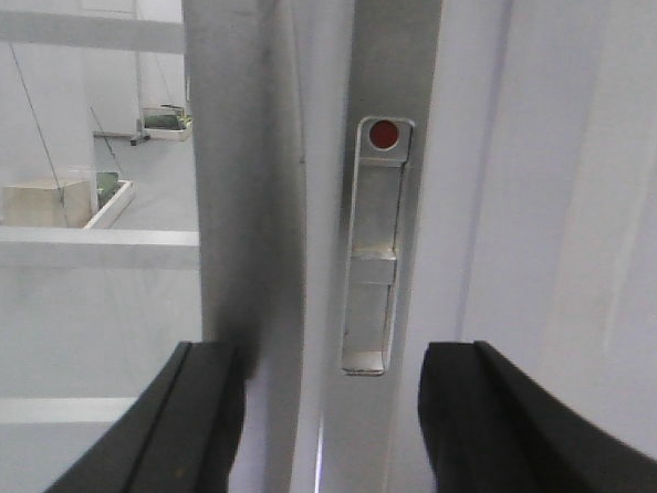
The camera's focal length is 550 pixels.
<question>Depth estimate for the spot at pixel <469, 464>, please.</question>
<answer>7.6cm.</answer>
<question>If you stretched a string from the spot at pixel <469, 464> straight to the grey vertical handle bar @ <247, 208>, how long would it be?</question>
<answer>9.6cm.</answer>
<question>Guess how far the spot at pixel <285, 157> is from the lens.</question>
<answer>16.6cm.</answer>
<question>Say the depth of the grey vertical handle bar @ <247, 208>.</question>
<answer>15.3cm.</answer>
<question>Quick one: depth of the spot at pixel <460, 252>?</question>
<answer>24.0cm.</answer>
